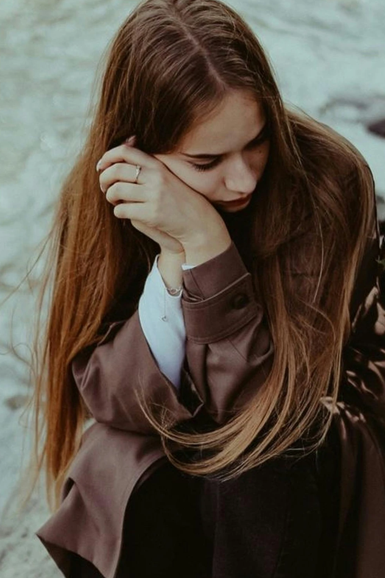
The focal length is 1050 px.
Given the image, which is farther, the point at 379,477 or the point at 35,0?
the point at 35,0

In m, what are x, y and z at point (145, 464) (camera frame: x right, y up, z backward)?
(-0.07, -0.24, -1.45)

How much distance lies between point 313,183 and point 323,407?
0.31 metres

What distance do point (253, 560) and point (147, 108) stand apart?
624 millimetres

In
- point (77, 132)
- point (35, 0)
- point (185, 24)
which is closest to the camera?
point (185, 24)

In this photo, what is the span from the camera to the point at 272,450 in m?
1.38

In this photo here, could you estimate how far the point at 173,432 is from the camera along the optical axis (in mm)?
1465

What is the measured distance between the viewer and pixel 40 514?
211 centimetres

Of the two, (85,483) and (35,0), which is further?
(35,0)

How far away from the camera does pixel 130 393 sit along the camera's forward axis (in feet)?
4.79

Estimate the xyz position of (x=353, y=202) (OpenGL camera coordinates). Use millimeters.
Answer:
(228, 122, -1501)

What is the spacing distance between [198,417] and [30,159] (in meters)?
2.15

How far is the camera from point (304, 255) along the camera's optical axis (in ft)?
4.84

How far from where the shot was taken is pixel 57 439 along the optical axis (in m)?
1.71

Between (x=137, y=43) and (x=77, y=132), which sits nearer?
(x=137, y=43)

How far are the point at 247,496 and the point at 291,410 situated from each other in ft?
0.42

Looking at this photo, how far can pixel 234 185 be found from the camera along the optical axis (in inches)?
55.0

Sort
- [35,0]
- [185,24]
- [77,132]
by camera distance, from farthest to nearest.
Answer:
1. [35,0]
2. [77,132]
3. [185,24]

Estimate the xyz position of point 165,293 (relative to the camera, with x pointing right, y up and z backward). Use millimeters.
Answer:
(-37, -7, -1459)

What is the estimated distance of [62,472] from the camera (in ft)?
5.75

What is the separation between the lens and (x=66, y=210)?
1592mm

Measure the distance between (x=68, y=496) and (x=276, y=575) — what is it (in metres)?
0.33

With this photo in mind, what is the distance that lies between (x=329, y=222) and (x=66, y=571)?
659 millimetres
